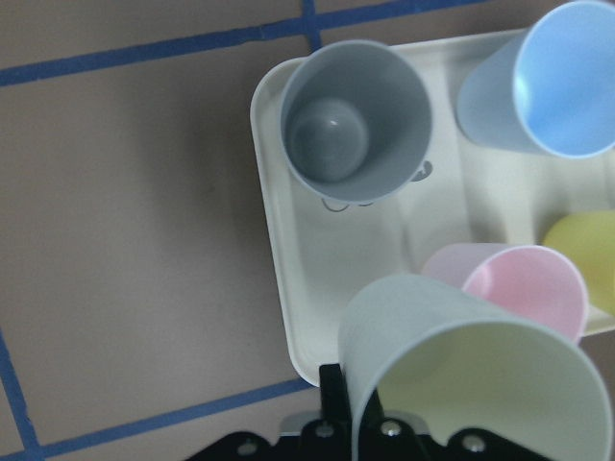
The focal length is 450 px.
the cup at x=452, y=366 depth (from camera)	0.19 m.
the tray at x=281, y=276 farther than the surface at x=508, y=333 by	0.13 m.
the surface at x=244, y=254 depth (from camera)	0.29 m.
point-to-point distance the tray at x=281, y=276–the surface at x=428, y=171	0.12 m.
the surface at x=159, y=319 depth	0.29 m.
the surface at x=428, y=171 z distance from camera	0.30 m.
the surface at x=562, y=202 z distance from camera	0.32 m.
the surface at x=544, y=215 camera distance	0.32 m.
